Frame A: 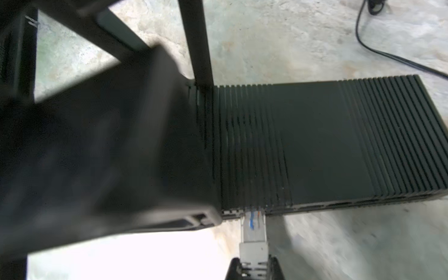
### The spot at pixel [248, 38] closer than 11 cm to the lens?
No

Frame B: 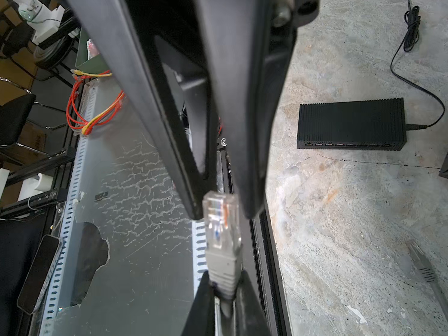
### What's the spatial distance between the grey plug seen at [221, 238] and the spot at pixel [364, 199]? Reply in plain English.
Looks like 29.5 cm.

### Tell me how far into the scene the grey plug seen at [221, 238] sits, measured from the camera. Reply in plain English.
Depth: 7.4 cm.

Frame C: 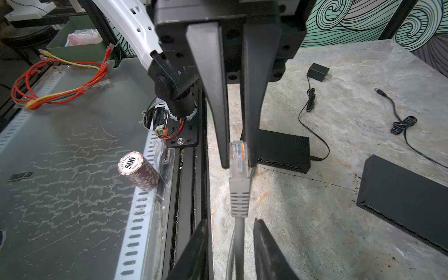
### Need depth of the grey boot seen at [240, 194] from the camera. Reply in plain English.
Approximately 9.6 cm.

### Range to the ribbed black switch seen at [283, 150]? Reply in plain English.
Close to 31.4 cm.

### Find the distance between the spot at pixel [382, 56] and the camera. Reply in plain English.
The depth is 53.0 cm.

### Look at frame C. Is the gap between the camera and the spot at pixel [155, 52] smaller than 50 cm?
Yes

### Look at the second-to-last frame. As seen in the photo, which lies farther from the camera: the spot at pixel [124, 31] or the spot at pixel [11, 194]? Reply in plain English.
Farther: the spot at pixel [11, 194]

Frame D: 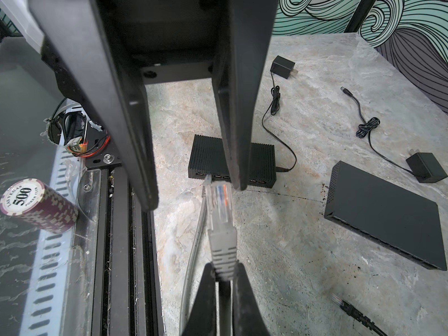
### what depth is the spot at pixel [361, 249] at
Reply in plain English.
Approximately 28.5 cm.

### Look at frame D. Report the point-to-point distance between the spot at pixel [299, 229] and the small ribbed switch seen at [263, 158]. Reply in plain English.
Close to 11.6 cm.

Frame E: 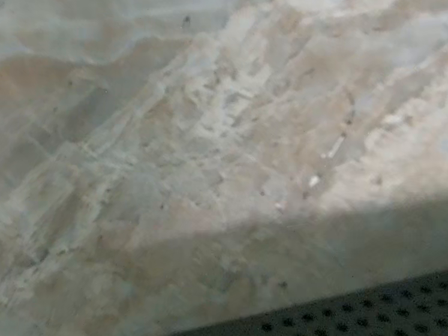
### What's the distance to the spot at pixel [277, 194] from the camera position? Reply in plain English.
About 9.8 cm.

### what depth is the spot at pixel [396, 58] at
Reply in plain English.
I'd say 9.8 cm.

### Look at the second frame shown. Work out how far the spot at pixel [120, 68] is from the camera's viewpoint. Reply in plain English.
Roughly 6.0 cm from the viewpoint.

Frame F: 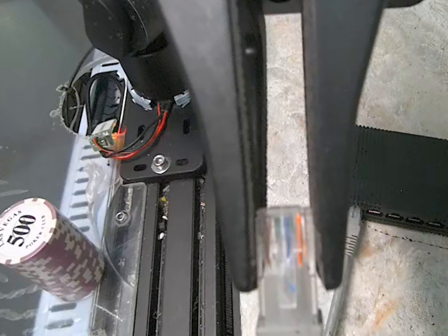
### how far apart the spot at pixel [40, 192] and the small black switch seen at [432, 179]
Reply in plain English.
Around 31.6 cm.

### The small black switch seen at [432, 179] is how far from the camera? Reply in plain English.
27.5 cm.

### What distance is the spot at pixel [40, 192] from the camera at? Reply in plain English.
About 36.7 cm from the camera.

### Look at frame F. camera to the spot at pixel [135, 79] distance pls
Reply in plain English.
35.6 cm or so.

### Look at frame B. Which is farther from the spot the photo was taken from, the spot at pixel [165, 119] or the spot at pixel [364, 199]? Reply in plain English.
The spot at pixel [364, 199] is further.

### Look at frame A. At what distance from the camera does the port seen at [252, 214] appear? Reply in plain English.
About 9.4 cm.

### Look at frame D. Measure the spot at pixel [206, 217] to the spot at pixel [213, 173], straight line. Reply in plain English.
I'd say 6.3 cm.

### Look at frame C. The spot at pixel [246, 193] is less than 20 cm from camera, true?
Yes

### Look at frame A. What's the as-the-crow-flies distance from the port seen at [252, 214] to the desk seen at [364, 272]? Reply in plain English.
Estimated: 7.1 cm.

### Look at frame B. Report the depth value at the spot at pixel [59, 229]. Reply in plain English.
51.7 cm.

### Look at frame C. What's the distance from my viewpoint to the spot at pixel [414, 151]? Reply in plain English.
Looks like 33.3 cm.

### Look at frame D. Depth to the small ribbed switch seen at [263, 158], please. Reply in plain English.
Somewhere near 31.6 cm.

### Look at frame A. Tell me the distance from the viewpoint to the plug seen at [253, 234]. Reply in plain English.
Estimated at 9.1 cm.

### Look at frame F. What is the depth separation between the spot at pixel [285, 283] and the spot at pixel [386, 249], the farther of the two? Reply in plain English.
Something like 20.6 cm.

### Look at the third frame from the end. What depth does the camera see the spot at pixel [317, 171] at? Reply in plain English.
34.6 cm.

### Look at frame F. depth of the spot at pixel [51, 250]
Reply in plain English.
Looks like 26.4 cm.

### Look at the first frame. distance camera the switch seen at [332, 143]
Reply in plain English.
It's 9.9 cm away.

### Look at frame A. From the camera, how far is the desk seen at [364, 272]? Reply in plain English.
That's 9.7 cm.

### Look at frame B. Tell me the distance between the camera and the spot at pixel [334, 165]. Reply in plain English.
It's roughly 31.9 cm from the lens.

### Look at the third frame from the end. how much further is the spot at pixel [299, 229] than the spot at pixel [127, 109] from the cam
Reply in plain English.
It's 22.0 cm farther away.

